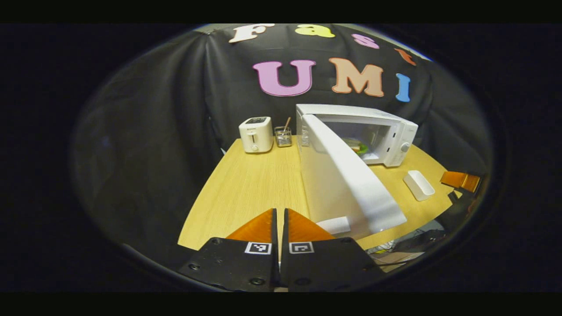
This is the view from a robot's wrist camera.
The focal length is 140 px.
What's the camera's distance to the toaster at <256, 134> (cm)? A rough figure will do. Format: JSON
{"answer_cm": 56}
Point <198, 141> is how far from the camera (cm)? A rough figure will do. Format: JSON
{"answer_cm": 63}
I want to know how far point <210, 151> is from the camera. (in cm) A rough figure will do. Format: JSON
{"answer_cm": 75}
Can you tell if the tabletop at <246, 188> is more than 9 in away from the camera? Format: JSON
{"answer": true}
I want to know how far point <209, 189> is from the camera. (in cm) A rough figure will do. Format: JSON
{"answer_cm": 42}
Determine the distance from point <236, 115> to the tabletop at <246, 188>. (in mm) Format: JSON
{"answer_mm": 500}
